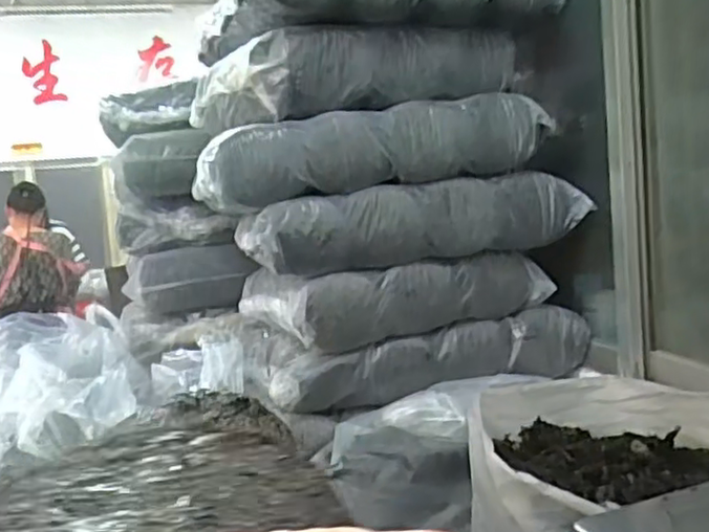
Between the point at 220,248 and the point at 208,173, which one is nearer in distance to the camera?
the point at 208,173

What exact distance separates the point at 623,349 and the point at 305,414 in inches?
30.06

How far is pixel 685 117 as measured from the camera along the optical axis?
1.478 meters

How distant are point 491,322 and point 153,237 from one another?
115.2 cm

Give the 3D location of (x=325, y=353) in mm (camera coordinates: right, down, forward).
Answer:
(-68, 207, 1653)

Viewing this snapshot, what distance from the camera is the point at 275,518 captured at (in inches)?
13.77

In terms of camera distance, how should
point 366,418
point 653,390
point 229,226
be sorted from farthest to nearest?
1. point 229,226
2. point 366,418
3. point 653,390

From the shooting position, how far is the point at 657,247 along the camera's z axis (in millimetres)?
1606

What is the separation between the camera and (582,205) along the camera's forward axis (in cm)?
169.3

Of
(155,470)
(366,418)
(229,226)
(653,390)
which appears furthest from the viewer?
(229,226)

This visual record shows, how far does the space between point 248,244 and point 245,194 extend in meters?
0.133

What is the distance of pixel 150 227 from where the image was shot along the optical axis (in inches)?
89.88

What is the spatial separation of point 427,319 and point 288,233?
1.333 ft

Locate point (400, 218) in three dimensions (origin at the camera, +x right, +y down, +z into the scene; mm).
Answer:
(108, -113, 1660)

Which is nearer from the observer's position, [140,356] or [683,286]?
[683,286]

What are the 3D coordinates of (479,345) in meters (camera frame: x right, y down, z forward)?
(0.316, 0.200, 1.769)

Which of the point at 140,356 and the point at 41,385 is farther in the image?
the point at 140,356

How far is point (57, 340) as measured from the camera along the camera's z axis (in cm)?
209.4

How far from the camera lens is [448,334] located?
175.1 centimetres

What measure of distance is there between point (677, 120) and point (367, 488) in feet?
3.391

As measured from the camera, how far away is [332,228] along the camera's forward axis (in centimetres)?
162.1

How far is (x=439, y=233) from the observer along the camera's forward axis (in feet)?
5.535

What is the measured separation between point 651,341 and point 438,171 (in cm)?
63.9
